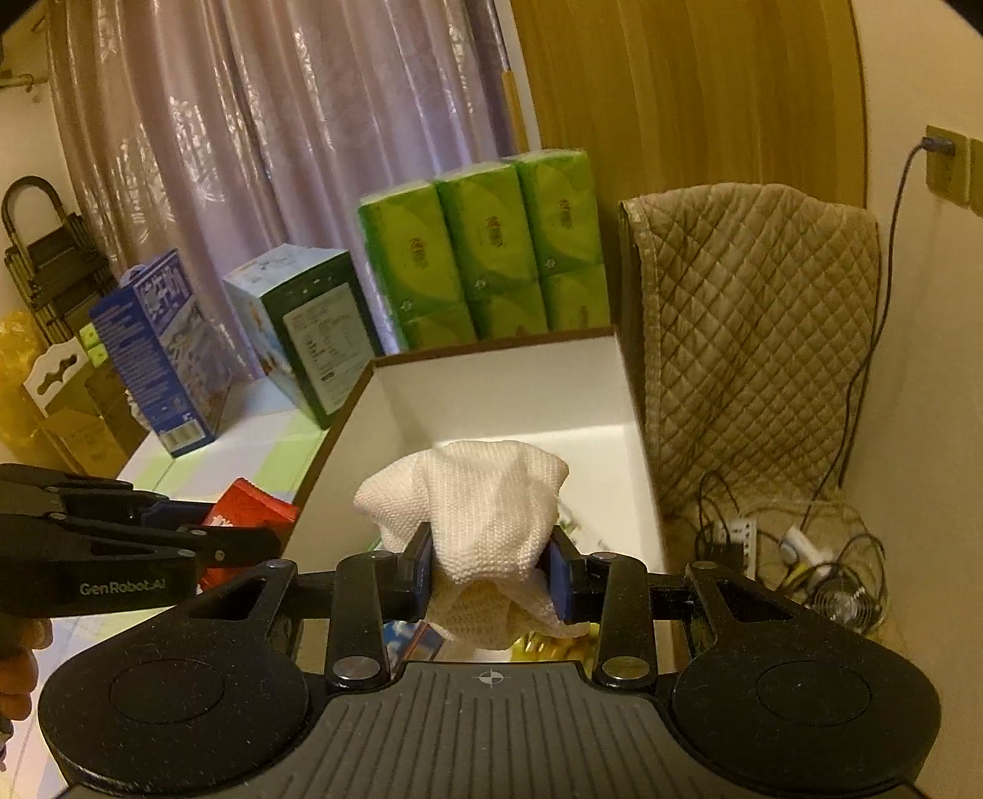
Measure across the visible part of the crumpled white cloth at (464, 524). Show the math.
True size ≈ 7.1 cm
Edge pixels: (456, 440), (477, 648)
Size in the image = √((477 - 456)² + (648 - 440)²) = 209 px
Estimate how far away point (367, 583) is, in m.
0.083
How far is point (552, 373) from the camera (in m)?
0.445
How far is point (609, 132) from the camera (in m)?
0.482
